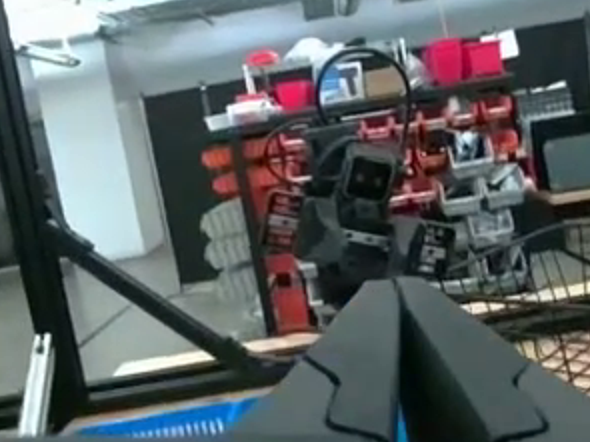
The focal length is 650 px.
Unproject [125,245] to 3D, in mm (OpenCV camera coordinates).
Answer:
(-1312, 181, 5066)

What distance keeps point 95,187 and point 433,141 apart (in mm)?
3358

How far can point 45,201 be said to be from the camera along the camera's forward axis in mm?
765

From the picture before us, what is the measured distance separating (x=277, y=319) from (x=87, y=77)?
2.94 m

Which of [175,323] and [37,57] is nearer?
[175,323]

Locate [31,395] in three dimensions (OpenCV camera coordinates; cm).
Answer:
(-29.2, 19.2, 73.4)

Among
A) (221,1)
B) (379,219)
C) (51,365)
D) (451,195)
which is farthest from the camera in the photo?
(221,1)

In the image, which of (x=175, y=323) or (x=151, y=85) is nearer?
(x=175, y=323)

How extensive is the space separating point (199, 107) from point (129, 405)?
3.58m

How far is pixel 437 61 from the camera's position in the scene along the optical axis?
8.055 feet

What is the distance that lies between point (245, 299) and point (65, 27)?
301.1 centimetres

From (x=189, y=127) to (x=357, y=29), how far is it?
1.56 metres

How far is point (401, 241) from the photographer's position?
0.58 m

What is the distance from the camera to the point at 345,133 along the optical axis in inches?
26.86

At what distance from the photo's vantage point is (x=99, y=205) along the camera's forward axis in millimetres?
5051

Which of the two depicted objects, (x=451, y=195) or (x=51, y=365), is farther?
(x=451, y=195)

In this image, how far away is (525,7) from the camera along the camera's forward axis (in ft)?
15.57

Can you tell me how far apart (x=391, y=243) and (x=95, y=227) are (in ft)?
15.54

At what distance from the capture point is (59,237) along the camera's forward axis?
30.01 inches

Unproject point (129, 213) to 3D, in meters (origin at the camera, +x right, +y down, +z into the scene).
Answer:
(-1.279, -0.067, 5.045)

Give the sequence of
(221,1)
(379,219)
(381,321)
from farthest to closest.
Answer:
(221,1)
(379,219)
(381,321)

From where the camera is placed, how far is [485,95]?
238.3 cm

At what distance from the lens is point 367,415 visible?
62mm
